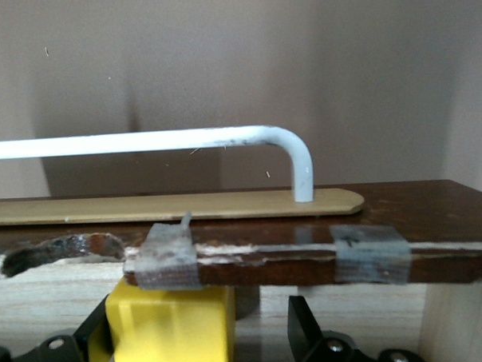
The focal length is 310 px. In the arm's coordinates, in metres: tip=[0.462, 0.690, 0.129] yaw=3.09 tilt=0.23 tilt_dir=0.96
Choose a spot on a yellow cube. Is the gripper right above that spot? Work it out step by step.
Yellow cube: at (171, 336)
Spot straight below the gripper: (208, 305)
Offset right in the picture ≈ -0.009 m
Offset up in the picture ≈ 0.013 m (measured in the arm's xy plane; from this camera angle, the point appears below the landing spot)
Picture right, in the arm's axes = (cos(yaw), sin(yaw)) = (cos(3.09), sin(3.09)) = (-0.999, 0.052)
Picture up, in the arm's axes = (-sin(yaw), cos(yaw)) = (-0.052, -0.999)
Move = offset right * picture right + offset up * picture up = -0.009 * (-0.999, 0.052) + 0.013 * (-0.052, -0.999) = (0.008, -0.013) m
New position = tip + move = (0.462, 0.690) + (0.008, -0.013) = (0.470, 0.677) m
Length of the move = sqrt(0.008^2 + (-0.013)^2) = 0.015 m
Lined up (within 0.02 m)? 0.015 < 0.02, so yes
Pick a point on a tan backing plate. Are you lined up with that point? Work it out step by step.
Tan backing plate: at (171, 206)
Spot straight below the gripper: (208, 305)
Offset right in the picture ≈ -0.009 m
Offset up in the picture ≈ 0.063 m
Picture right, in the arm's axes = (cos(yaw), sin(yaw)) = (cos(3.09), sin(3.09)) = (-0.999, 0.052)
Picture up, in the arm's axes = (-sin(yaw), cos(yaw)) = (-0.052, -0.999)
Move = offset right * picture right + offset up * picture up = -0.009 * (-0.999, 0.052) + 0.063 * (-0.052, -0.999) = (0.006, -0.063) m
New position = tip + move = (0.462, 0.690) + (0.006, -0.063) = (0.468, 0.627) m
Length of the move = sqrt(0.006^2 + (-0.063)^2) = 0.063 m
Lined up (within 0.02 m)? 0.063 >= 0.02, so no
